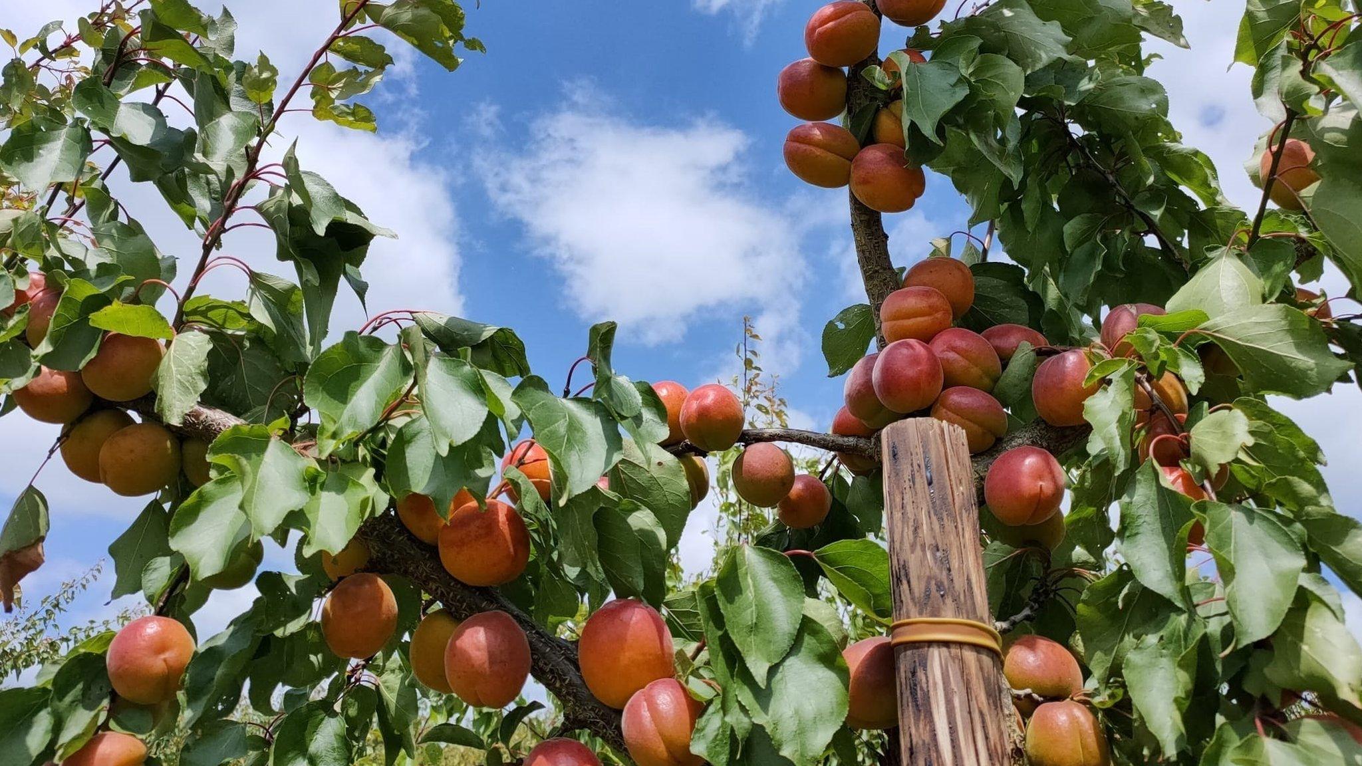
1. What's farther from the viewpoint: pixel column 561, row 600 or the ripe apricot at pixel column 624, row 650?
pixel column 561, row 600
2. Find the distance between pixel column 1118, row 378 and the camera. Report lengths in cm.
60.7 cm
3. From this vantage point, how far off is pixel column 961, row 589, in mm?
626 mm
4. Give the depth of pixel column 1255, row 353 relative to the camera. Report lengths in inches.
24.4 in
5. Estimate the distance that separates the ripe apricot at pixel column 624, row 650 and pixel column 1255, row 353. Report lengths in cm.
33.7 cm
